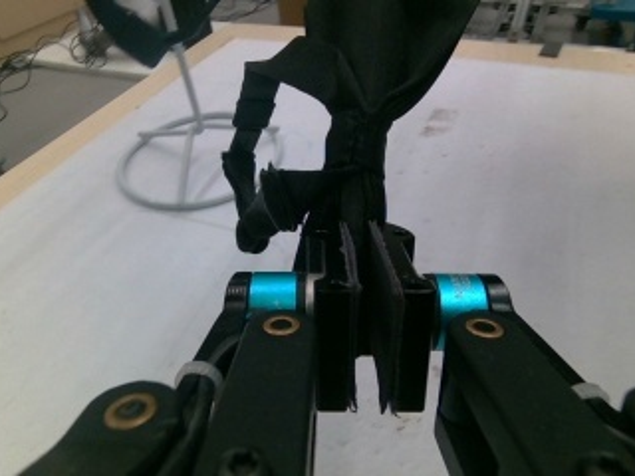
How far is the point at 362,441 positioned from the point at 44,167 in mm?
370

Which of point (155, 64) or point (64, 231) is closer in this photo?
point (155, 64)

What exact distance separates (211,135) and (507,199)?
0.252m

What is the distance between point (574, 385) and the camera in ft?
0.200

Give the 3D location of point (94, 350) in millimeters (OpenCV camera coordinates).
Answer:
(-123, 62, 235)

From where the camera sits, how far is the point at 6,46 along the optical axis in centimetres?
227.2

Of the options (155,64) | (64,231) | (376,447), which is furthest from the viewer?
(64,231)

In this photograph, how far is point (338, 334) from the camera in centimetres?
7.8

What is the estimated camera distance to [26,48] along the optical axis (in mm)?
2341

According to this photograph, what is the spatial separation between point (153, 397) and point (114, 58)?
2.487 meters

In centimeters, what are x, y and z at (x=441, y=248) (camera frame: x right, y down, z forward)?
(7.8, 0.7, 27.2)

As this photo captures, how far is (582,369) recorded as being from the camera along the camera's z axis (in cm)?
20.9

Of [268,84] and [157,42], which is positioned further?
[157,42]

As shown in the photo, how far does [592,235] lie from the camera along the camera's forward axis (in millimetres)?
274

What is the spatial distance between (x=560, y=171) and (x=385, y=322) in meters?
0.303

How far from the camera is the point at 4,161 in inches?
61.64

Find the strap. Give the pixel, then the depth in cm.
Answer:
[362,149], 10.2 cm

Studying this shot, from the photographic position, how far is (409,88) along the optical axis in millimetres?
103
